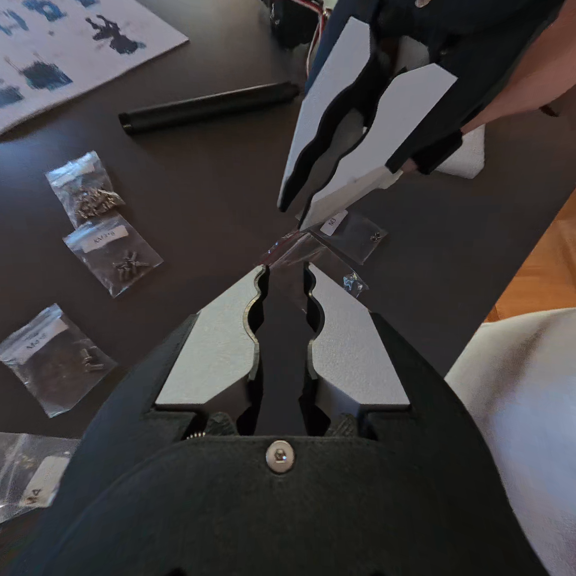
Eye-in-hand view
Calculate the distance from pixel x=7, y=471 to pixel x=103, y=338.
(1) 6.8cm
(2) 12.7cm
(1)
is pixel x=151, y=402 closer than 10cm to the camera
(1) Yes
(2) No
(1)
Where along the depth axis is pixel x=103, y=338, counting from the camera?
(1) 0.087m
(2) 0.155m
(2)
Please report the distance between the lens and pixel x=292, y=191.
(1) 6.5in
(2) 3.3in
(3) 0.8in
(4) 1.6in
(1)
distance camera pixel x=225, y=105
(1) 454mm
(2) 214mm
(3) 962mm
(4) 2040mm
(2)
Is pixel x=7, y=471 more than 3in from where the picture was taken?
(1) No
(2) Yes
(2)
